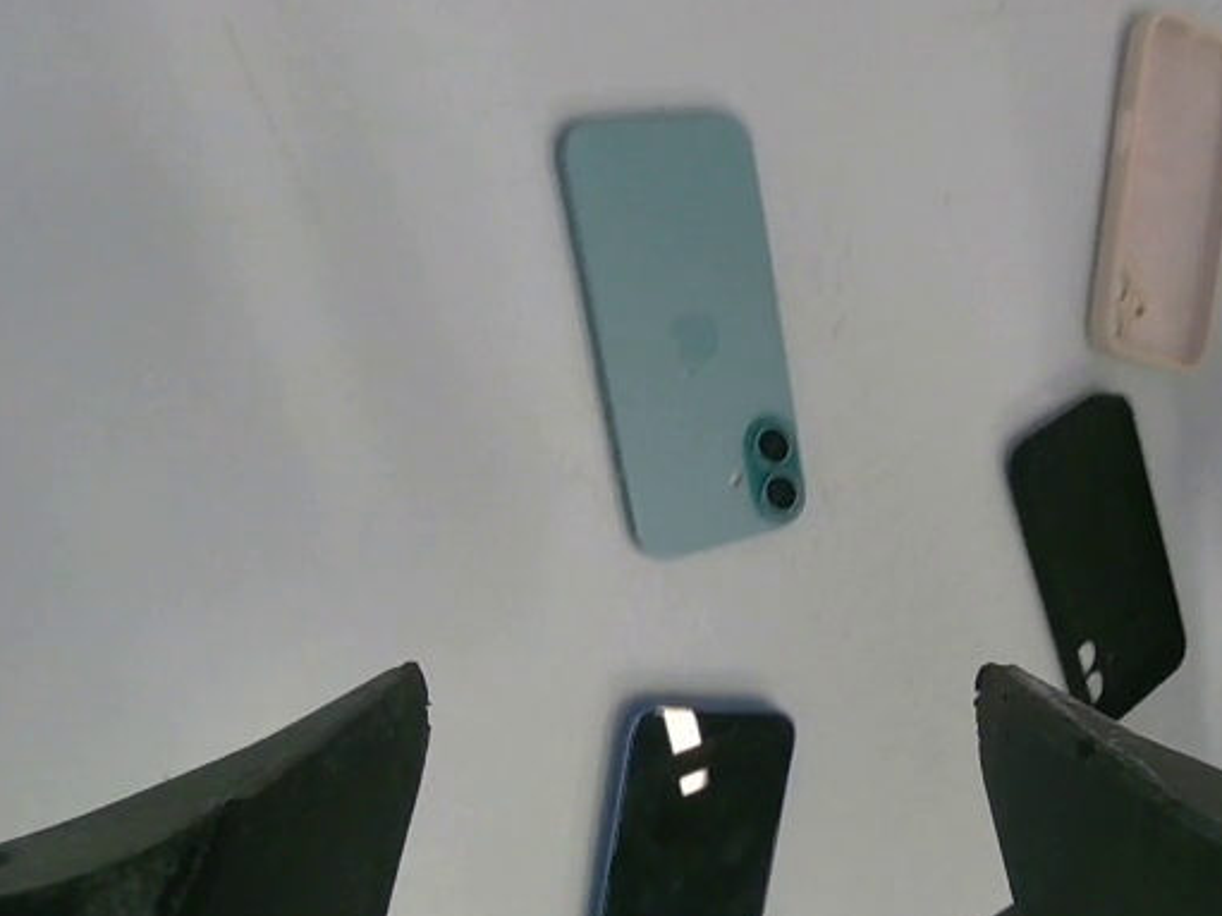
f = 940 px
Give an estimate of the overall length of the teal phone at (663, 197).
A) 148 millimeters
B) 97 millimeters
A)
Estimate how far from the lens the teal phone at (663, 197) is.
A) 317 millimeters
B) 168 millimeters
A)
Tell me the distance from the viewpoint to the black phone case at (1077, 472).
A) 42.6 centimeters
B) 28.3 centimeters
A)
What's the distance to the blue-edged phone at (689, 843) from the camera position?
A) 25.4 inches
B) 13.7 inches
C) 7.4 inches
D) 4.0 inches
B)
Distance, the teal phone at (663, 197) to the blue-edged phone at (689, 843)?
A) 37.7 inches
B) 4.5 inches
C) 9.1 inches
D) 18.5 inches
C)
